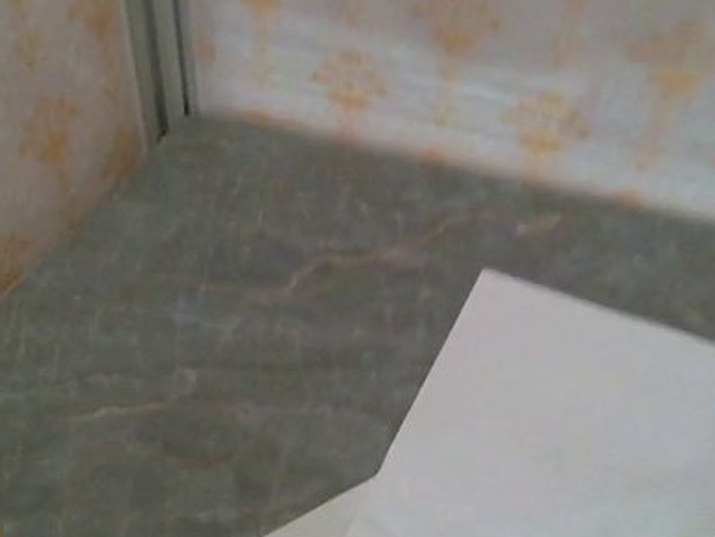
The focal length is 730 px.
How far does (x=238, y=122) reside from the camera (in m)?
0.551

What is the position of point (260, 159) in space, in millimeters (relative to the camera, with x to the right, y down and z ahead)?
(-69, -77, 516)

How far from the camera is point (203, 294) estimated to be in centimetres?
41.0

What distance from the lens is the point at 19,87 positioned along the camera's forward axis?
0.432 m

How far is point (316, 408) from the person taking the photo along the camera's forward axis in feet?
1.159

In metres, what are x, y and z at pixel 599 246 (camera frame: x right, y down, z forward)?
(0.154, -0.014, 0.461)

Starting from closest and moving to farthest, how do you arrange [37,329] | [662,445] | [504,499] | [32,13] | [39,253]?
[504,499], [662,445], [37,329], [32,13], [39,253]

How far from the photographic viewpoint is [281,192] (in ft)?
1.600

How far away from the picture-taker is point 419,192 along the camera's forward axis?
19.54 inches

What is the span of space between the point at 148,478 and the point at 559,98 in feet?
1.144

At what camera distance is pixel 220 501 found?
313mm

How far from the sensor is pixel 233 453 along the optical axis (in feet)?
1.086

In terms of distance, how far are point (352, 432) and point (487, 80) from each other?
0.886 ft

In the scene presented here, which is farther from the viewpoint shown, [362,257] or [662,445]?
[362,257]

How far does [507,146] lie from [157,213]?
0.810 ft

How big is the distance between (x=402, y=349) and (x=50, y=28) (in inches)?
11.53

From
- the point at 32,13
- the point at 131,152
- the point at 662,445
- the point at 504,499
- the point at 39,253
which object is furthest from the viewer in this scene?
the point at 131,152

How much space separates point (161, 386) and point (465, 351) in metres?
0.158

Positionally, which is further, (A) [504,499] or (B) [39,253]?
(B) [39,253]

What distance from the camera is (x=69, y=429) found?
33.6 cm

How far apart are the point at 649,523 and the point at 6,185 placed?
402 mm

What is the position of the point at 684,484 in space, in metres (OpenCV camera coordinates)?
(0.150, 0.099, 0.332)

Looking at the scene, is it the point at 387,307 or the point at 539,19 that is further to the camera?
the point at 539,19
